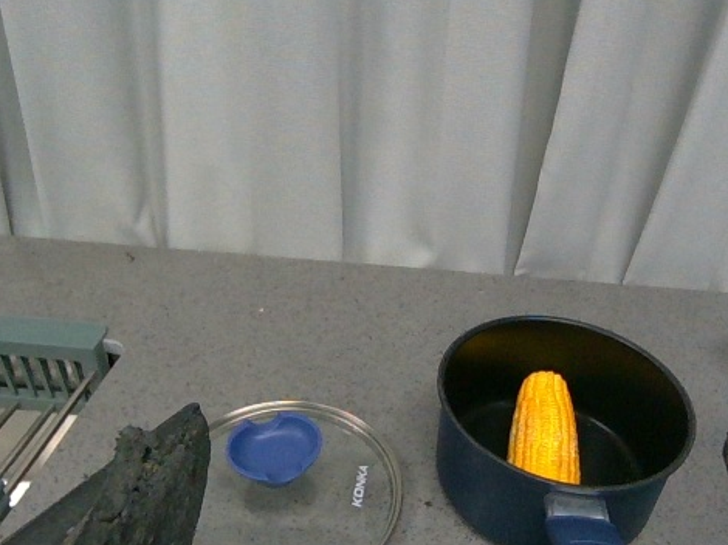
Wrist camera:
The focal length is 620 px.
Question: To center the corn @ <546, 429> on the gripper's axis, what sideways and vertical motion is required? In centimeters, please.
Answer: The sideways and vertical offset from the gripper's axis to the corn @ <546, 429> is 8 centimeters to the right and 21 centimeters down.

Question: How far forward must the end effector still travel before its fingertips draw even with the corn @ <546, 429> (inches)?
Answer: The axial distance from the jaws to the corn @ <546, 429> is 9 inches.

